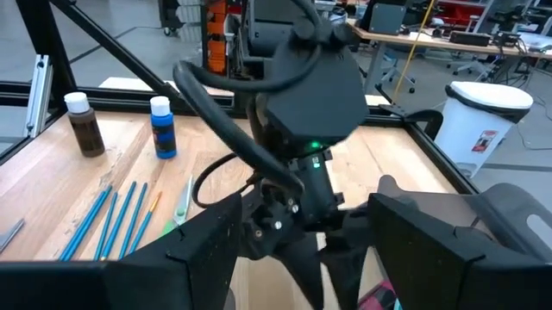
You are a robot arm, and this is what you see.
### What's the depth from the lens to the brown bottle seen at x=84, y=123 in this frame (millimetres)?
approximately 411 mm

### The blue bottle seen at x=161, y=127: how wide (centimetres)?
approximately 3.2 cm

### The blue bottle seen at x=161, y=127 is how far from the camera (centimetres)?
approximately 42.5 cm

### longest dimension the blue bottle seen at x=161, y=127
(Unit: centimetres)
approximately 10.1 cm

